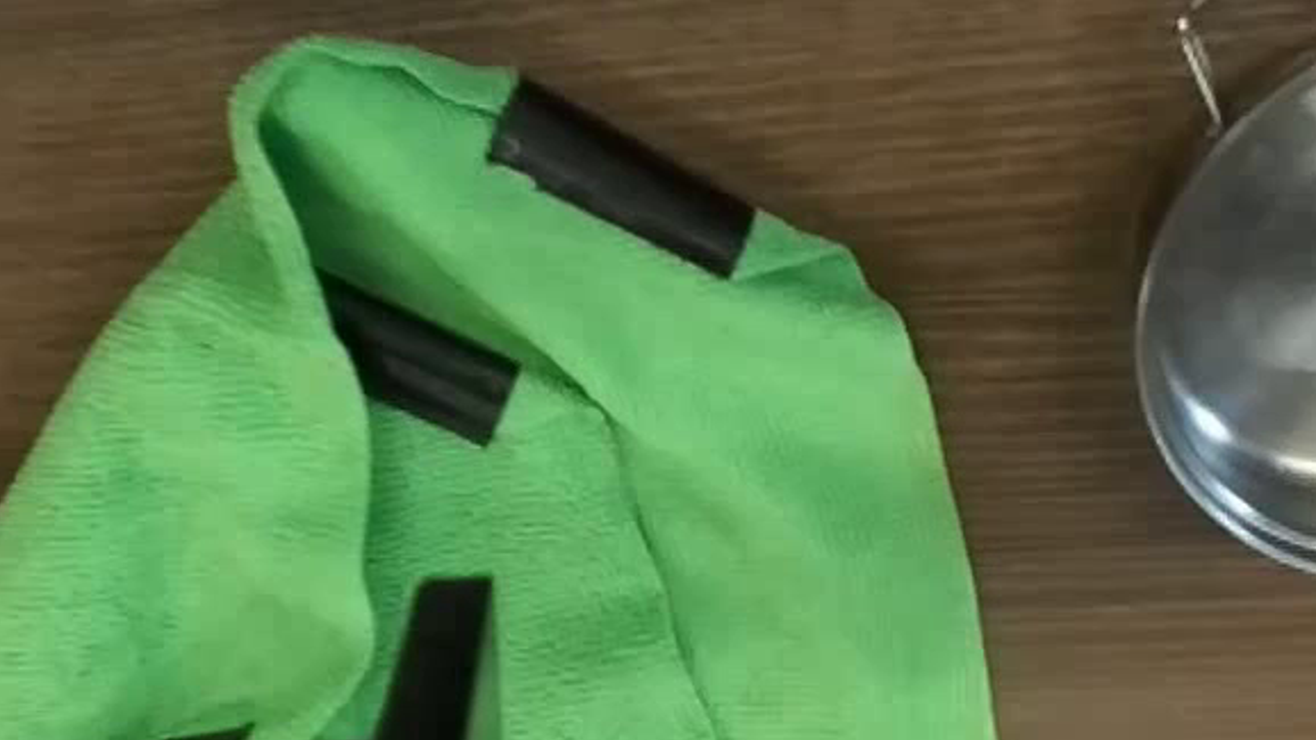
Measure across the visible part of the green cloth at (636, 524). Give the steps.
Physical size ≈ 18.2 cm
Edge pixels: (78, 372), (974, 617)
Apparent size = √((974 - 78)² + (617 - 372)²) = 929 px
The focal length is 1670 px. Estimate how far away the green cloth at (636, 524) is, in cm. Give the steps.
Distance = focal length × physical size / apparent size = 1670 × 18.2 / 929 = 32.7 cm
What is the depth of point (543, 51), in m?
0.31
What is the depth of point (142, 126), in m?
0.32
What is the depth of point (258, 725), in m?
0.34
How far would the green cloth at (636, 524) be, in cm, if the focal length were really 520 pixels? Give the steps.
Distance = focal length × physical size / apparent size = 520 × 18.2 / 929 = 10.2 cm
